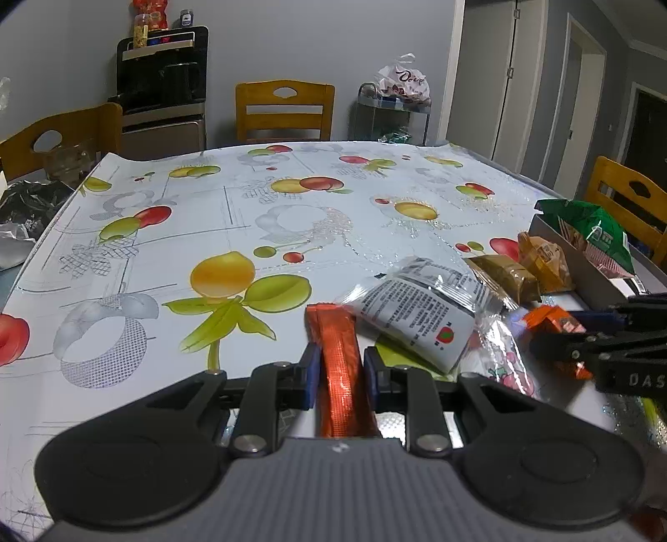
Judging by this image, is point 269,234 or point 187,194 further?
point 187,194

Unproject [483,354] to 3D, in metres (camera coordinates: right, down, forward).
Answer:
(0.096, 0.050, 0.187)

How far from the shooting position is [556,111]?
1870mm

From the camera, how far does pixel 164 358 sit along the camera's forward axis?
163mm

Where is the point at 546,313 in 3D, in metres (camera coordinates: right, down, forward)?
(0.144, 0.024, 0.181)

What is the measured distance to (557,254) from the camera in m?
0.224

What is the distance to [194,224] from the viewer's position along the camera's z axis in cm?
29.8

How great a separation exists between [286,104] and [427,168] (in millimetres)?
902

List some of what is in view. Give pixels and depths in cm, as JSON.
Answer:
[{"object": "fruit-print tablecloth", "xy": [250, 216], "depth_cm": 32.0}, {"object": "long orange stick packet", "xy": [333, 329], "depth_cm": 15.9}]

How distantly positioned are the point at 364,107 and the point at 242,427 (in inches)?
62.70

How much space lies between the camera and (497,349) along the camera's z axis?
18.8cm

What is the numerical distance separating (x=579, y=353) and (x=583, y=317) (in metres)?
0.074

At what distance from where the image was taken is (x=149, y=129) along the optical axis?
0.811 metres

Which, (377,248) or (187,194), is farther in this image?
(187,194)

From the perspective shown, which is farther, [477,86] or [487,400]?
[477,86]

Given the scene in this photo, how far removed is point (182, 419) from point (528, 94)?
2.674m

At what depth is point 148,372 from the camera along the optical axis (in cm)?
15.2

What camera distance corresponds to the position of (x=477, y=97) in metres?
2.134
